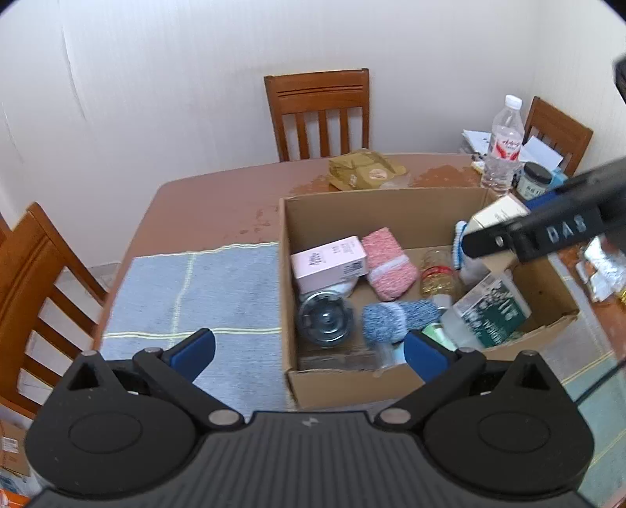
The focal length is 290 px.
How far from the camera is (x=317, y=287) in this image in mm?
324

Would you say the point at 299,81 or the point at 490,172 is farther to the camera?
the point at 299,81

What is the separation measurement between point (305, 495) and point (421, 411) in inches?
1.45

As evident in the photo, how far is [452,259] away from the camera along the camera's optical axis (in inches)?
15.60

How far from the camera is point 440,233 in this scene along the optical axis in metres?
0.40

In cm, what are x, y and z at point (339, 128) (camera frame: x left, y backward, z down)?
(-11.6, -106.7, -53.0)

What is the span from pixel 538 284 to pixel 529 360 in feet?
0.89

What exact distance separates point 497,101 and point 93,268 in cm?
237.3

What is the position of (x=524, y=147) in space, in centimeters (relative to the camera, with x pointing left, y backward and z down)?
(-100.8, -101.0, -54.1)

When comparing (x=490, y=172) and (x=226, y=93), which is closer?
(x=490, y=172)

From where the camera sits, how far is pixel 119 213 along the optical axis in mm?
1211

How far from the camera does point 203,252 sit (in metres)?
0.44

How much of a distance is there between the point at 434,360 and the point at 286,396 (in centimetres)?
21.5

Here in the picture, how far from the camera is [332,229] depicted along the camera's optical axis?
0.38 meters

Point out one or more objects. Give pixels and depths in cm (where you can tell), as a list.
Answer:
- blue knitted cloth [399,321]: 27.6 cm
- small pink carton [329,260]: 31.9 cm
- folded pink knitted cloth [389,264]: 34.9 cm
- clear glass jar [323,319]

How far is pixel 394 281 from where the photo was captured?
1.114ft

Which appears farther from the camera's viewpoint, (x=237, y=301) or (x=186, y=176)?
(x=186, y=176)

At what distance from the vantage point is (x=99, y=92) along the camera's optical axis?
786 mm
